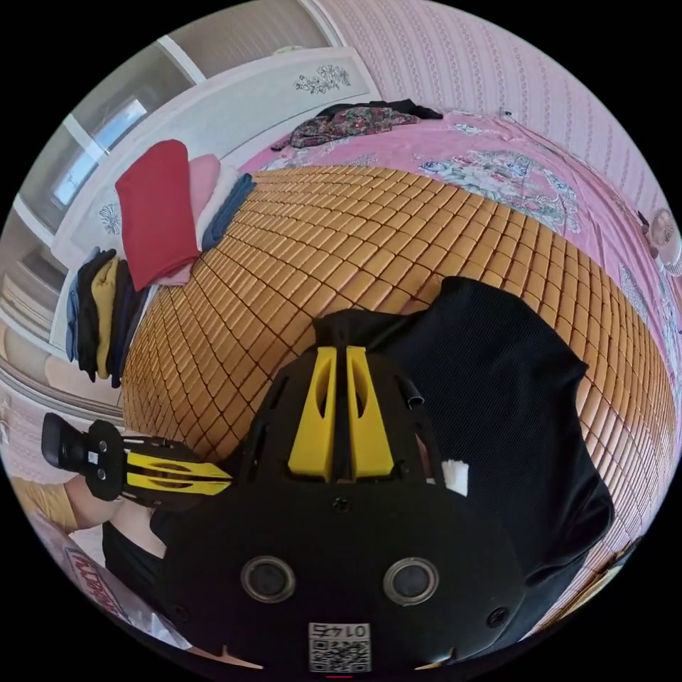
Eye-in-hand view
In this image, the depth of the point at (471, 268) is roughly 18 centimetres.
Seen from the camera, the point at (185, 381) lies at a depth of 25 centimetres.
Between the point at (505, 305) and the point at (198, 292), the greater distance from the camera belongs to the point at (198, 292).
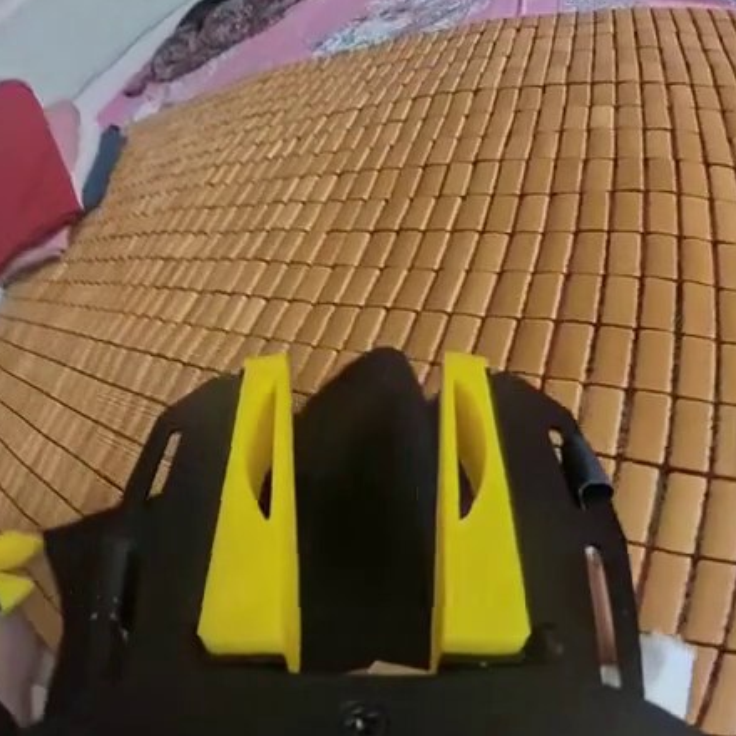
In this image, the depth of the point at (454, 19) is roughly 57 centimetres.
Seen from the camera, the point at (382, 204) lies at a depth of 40 centimetres.
Between the point at (47, 490) and the point at (460, 76), the greater distance from the camera belongs to the point at (460, 76).
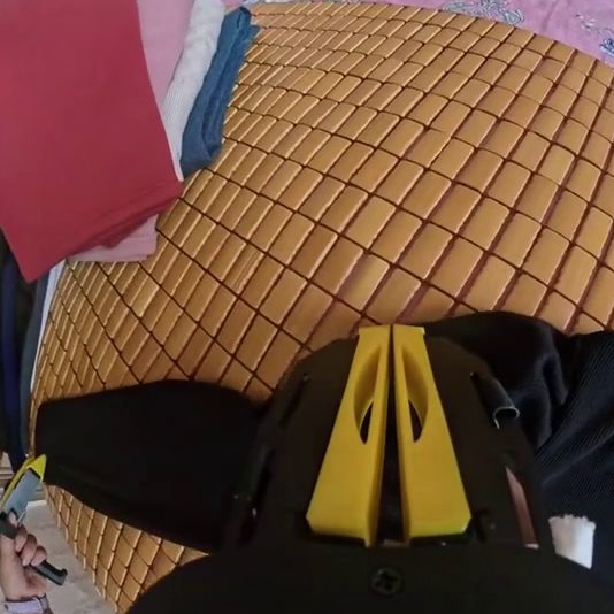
In this image, the depth of the point at (261, 559) is roughly 5 centimetres.
Seen from the camera, the point at (505, 561) lies at a depth of 4 centimetres.
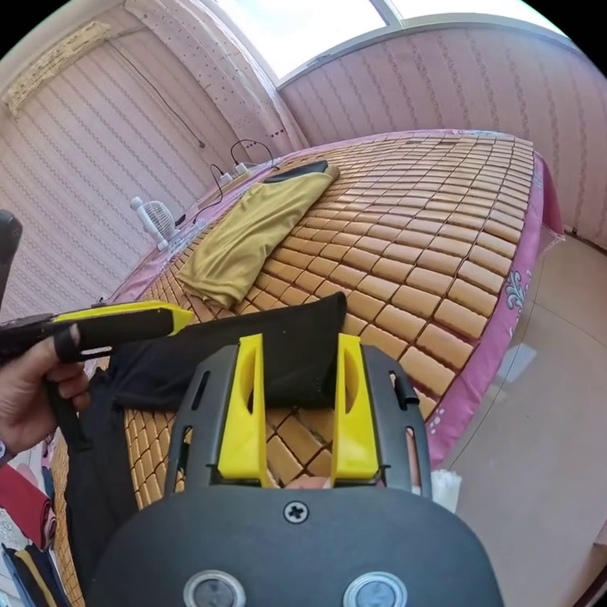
In this image, the depth of the point at (348, 323) is roughly 26 centimetres.
Seen from the camera, the point at (158, 403) lies at a depth of 32 centimetres.
